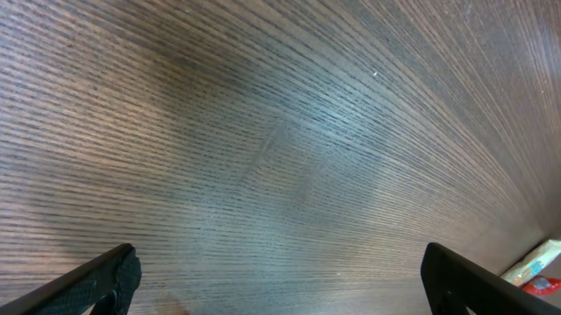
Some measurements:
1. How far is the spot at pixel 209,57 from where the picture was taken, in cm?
around 9.4 centimeters
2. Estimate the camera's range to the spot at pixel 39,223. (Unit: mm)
around 99 millimeters
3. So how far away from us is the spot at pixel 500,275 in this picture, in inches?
around 21.4 inches
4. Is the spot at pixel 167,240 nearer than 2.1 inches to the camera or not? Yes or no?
no
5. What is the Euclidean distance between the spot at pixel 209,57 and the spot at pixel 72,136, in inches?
around 2.0 inches
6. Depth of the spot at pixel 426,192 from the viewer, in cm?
around 21.6 centimeters
